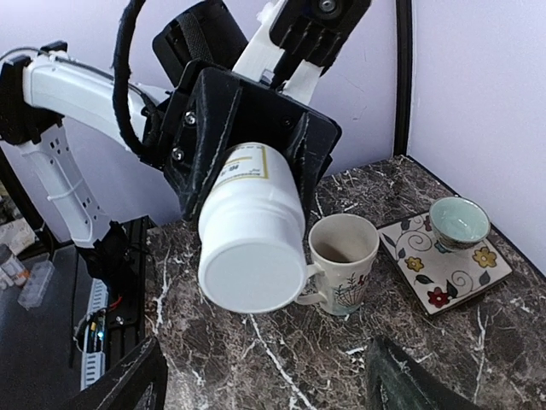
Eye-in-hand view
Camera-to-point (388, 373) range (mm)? Its depth is about 75 millimetres.
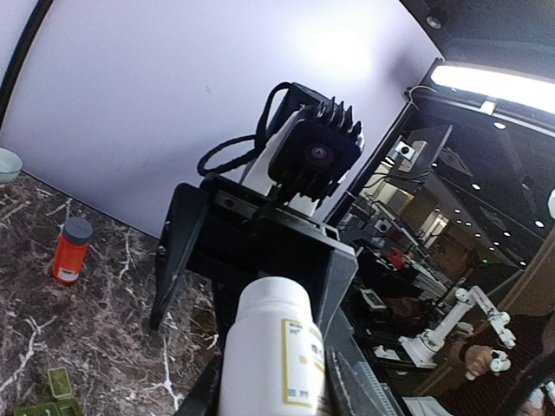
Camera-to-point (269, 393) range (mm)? Its depth is about 63 millimetres.
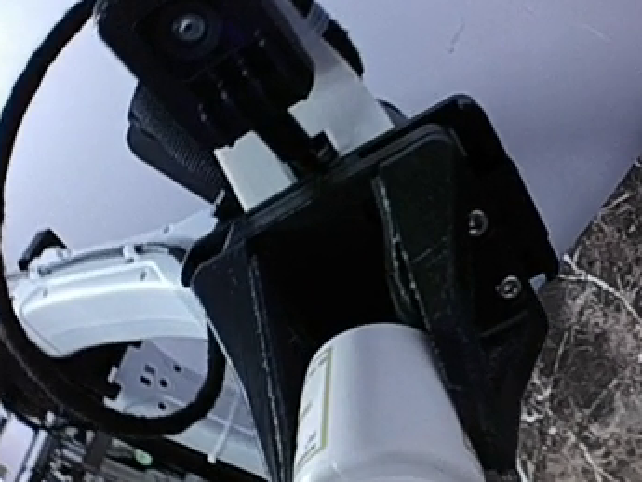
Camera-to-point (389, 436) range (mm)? Its depth is about 97 millimetres.
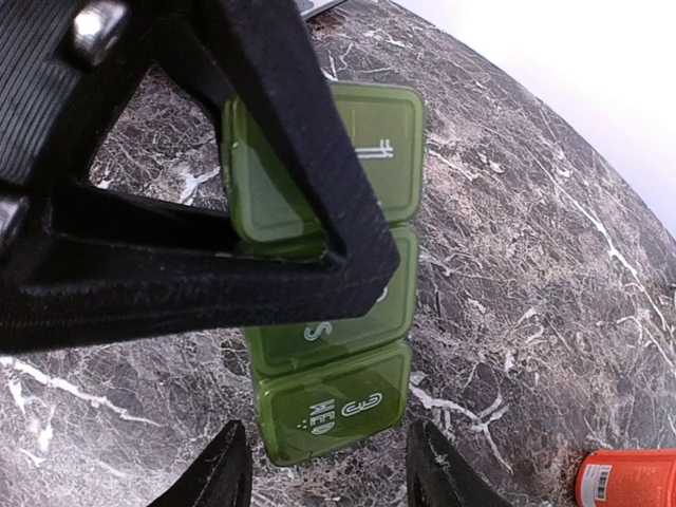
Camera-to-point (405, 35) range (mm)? Its depth is about 325 millimetres.
